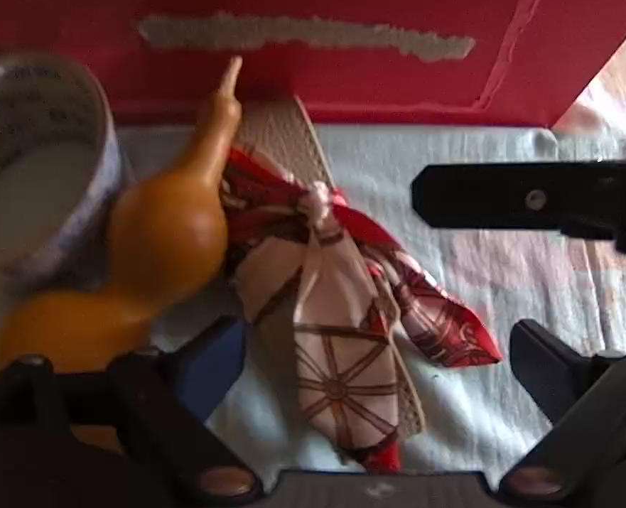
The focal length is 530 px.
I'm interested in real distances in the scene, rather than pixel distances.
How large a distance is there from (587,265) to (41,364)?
0.693 ft

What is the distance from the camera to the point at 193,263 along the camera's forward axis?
15.6cm

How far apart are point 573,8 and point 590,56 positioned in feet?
0.11

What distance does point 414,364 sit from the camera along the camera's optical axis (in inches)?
7.55

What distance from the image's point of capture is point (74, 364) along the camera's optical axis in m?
0.14

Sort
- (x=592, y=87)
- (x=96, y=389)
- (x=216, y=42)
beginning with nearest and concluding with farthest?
1. (x=96, y=389)
2. (x=216, y=42)
3. (x=592, y=87)

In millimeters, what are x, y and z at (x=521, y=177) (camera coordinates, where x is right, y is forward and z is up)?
(49, 117, 18)

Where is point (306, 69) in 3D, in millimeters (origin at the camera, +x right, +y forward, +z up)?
(-3, 185, 67)

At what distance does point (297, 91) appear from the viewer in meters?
0.20

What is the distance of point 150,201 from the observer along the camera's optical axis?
5.92 inches

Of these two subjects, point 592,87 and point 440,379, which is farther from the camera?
point 592,87

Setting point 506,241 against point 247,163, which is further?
point 506,241

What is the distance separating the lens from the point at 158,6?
14.8 cm

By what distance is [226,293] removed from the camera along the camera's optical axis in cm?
19.0

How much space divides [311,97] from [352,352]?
0.10m

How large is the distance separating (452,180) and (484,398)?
0.327 feet

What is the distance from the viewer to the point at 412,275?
178mm

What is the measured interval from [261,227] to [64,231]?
63 mm

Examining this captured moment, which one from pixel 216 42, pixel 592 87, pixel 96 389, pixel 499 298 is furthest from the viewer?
pixel 592 87

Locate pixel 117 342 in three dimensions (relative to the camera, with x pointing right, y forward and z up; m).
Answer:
(-0.058, 0.150, -0.027)

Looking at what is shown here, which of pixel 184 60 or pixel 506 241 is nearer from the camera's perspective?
pixel 184 60

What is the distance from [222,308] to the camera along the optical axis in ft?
0.62

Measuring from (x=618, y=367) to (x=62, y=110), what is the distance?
203 millimetres
